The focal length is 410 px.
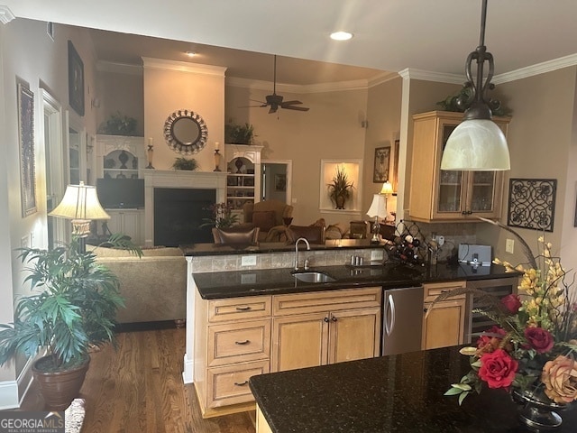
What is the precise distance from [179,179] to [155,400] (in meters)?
5.46

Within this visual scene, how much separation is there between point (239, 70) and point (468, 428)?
8.17 m

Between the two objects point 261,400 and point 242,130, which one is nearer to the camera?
point 261,400

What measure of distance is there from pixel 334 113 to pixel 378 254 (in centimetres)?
627

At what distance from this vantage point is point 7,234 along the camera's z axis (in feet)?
9.03

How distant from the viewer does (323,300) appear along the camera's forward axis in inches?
117

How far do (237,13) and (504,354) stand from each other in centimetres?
237

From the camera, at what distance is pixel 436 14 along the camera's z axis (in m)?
2.48

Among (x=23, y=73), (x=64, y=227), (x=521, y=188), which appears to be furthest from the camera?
(x=64, y=227)

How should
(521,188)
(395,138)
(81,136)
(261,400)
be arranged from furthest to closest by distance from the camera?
(395,138)
(81,136)
(521,188)
(261,400)

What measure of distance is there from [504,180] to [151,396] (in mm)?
3584

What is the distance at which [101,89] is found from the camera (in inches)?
325

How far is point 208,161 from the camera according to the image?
324 inches

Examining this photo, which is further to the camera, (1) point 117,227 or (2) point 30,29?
(1) point 117,227

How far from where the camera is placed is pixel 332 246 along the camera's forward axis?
363 centimetres

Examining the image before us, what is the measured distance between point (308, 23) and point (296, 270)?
6.11ft

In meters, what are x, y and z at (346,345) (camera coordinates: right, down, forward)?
(0.44, 0.96, 3.06)

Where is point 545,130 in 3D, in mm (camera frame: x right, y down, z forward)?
(2186, -731, 3475)

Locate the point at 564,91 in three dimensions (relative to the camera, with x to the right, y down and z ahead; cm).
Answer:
(224, -101, 331)

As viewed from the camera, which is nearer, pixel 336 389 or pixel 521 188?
pixel 336 389

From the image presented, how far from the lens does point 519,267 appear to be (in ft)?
4.39

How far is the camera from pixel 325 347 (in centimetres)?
300

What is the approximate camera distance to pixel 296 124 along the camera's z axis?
31.8 feet
